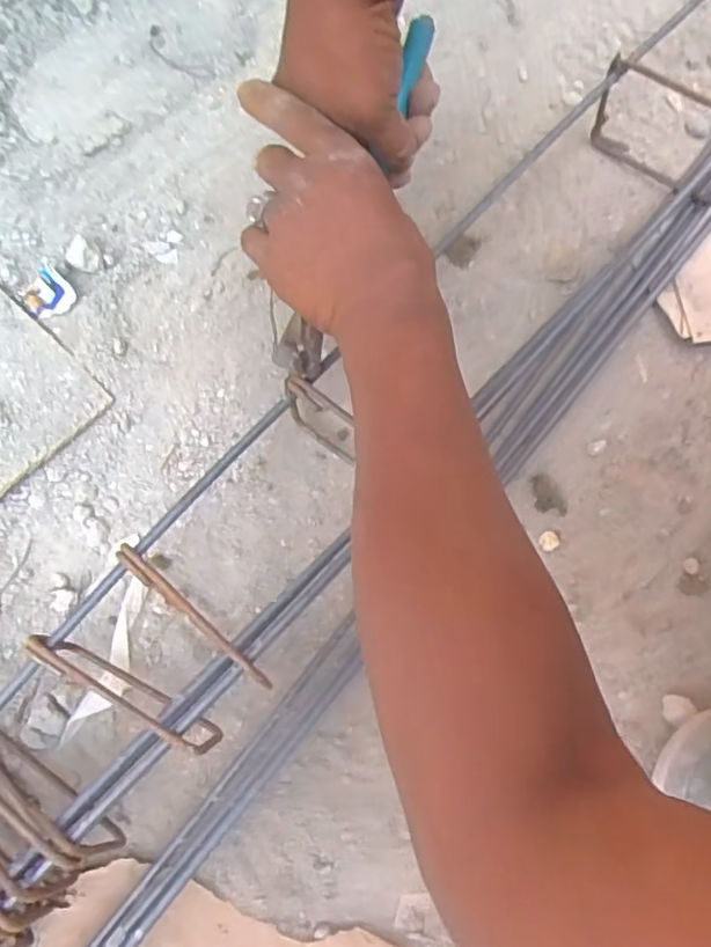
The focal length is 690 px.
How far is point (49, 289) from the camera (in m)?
0.49
